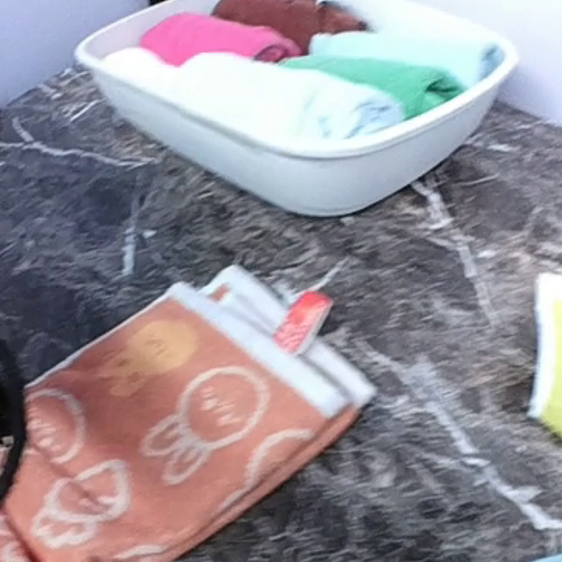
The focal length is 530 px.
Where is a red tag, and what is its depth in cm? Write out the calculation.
Location: (301, 325)
Edges: (286, 348), (321, 293)
Size in pixels = √((321 - 286)² + (348 - 293)²) = 65 px
True size ≈ 3.5 cm
Distance from the camera = focal length · true size / size in pixels = 530 · 3.5 / 65 = 28.5 cm
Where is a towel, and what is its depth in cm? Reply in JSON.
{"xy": [180, 415], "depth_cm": 26.3}
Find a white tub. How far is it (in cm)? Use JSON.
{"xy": [318, 178], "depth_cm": 31.5}
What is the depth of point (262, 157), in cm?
31.8
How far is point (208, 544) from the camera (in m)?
0.239
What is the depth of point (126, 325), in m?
0.305
